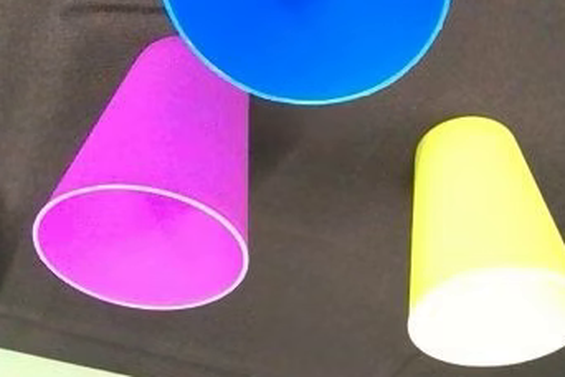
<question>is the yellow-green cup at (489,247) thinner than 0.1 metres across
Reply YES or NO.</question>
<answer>YES</answer>
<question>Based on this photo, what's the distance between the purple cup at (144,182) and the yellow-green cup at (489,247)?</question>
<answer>0.110 metres</answer>
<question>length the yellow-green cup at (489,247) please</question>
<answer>0.093 metres</answer>
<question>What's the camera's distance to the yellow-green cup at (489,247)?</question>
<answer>0.212 metres</answer>
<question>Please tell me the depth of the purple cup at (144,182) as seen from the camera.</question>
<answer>0.176 metres</answer>
